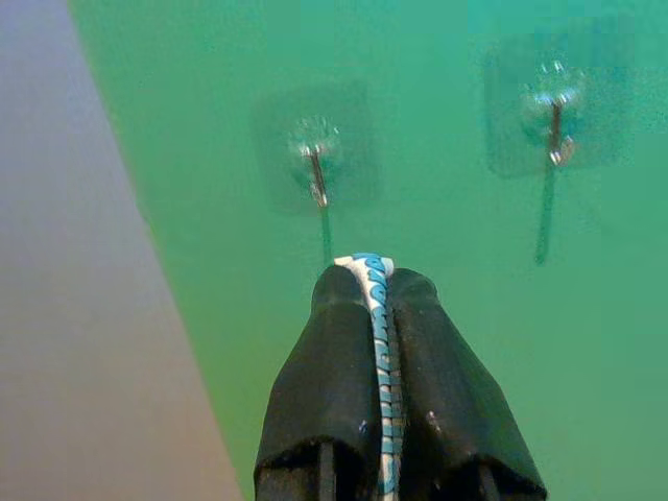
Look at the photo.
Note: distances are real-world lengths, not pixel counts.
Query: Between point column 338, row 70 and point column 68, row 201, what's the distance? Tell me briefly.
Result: About 16.6 cm.
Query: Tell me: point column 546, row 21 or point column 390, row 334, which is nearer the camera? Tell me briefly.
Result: Pretty sure it's point column 390, row 334.
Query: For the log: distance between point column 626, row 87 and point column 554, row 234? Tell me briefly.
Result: About 6.8 cm.
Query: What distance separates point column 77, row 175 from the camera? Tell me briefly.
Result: It's roughly 22.7 cm from the lens.
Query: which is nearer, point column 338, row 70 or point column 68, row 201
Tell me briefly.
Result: Pretty sure it's point column 338, row 70.
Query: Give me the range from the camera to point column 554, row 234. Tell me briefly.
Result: About 20.5 cm from the camera.
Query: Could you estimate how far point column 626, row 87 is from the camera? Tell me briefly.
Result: It's roughly 17.6 cm from the lens.
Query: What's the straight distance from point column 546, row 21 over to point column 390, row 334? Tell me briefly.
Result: roughly 16.2 cm
